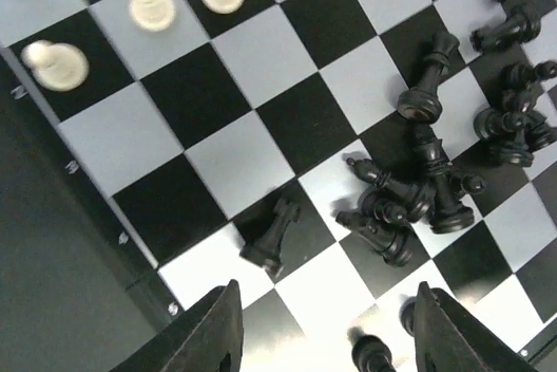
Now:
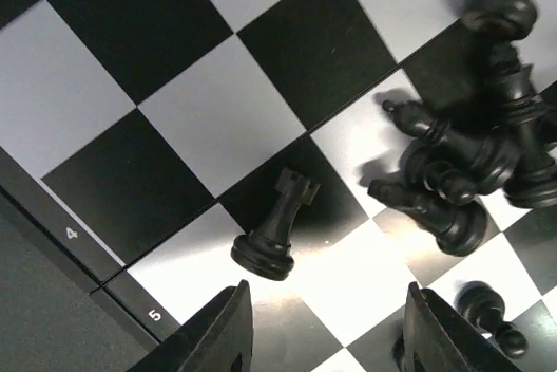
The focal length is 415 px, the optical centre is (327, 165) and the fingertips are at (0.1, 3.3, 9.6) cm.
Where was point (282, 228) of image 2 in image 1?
[277, 237]
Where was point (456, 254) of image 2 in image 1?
[396, 264]
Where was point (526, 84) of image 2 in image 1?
[439, 150]
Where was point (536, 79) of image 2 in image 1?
[447, 151]
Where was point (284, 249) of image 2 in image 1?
[278, 252]
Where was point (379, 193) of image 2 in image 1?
[343, 220]
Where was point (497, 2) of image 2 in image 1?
[417, 99]
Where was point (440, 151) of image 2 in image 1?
[384, 193]
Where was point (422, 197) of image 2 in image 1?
[372, 220]
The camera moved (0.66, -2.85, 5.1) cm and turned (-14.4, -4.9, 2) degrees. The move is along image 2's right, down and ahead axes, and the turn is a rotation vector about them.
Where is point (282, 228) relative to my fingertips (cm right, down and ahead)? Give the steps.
Same point in image 1: (277, 237)
Lens distortion: small
With the camera's turn undone = (277, 237) rotated by (14.4, 4.9, -2) degrees = (314, 133)
Shift in y = 133 - 228 = -95 px
Pixels from centre = 133 - 165 = -32 px
Depth = (focal length * move down - pixels from centre * move ahead) / shift = (415 * (-2.85) - (-32) * 5.1) / (-95) = (-1182.75 - (-163.2)) / (-95) = -1019.55 / (-95) = 10.7 cm
Right of the camera = (x - centre x) * depth / focal length = (282 - 327) * 10.7 / 415 = -1.2 cm
Down from the camera = (y - centre y) * depth / focal length = (228 - 165) * 10.7 / 415 = 1.6 cm
Offset = (right, down, depth) - fingertips = (-1.2, 1.6, 10.7) - (0.1, 3.3, 9.6) = (-1.3, -1.7, 1.1) cm
Would the fingertips close on that exact spot? no
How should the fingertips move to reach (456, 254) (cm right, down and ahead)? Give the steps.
Same point in image 1: (396, 264)
Lens distortion: small
With the camera's turn undone = (396, 264) rotated by (14.4, 4.9, -2) degrees = (432, 156)
Shift in y = 156 - 254 = -98 px
Pixels from centre = 156 - 165 = -9 px
Depth = (focal length * move down - pixels from centre * move ahead) / shift = (415 * (-2.85) - (-9) * 5.1) / (-98) = (-1182.75 - (-45.9)) / (-98) = -1136.85 / (-98) = 11.6 cm
Right of the camera = (x - centre x) * depth / focal length = (456 - 327) * 11.6 / 415 = 3.6 cm
Down from the camera = (y - centre y) * depth / focal length = (254 - 165) * 11.6 / 415 = 2.5 cm
Offset = (right, down, depth) - fingertips = (3.6, 2.5, 11.6) - (0.1, 3.3, 9.6) = (3.5, -0.8, 2.0) cm
Would the fingertips close on that exact spot? no
